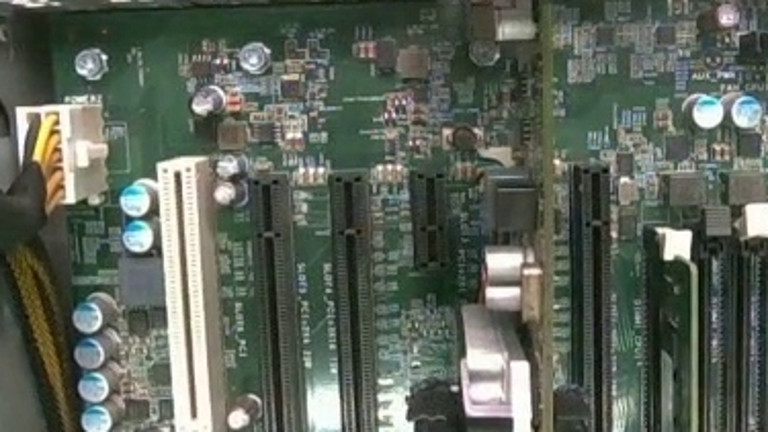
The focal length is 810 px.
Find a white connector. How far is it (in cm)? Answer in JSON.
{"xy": [80, 119], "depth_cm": 19.2}
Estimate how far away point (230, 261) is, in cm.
20.9
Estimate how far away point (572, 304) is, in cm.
20.9
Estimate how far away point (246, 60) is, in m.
0.205
